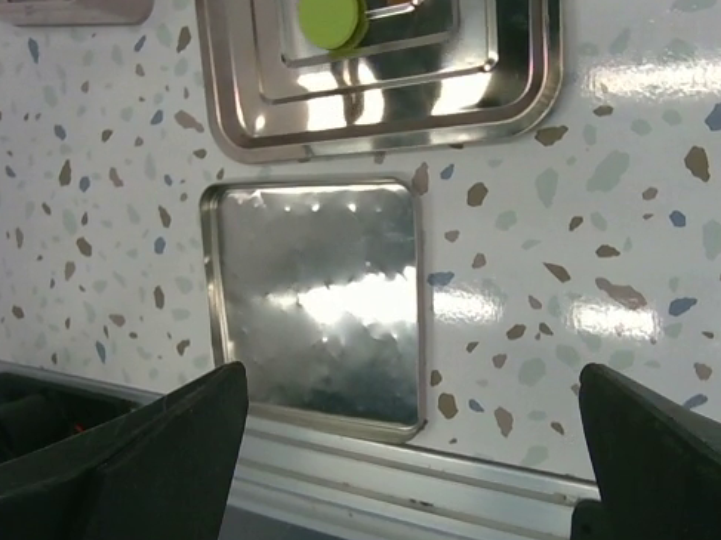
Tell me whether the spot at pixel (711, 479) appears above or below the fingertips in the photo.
Below.
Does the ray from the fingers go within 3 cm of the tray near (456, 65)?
No.
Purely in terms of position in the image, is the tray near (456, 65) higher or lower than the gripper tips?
Higher.
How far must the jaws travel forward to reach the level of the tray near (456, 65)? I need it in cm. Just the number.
26.0
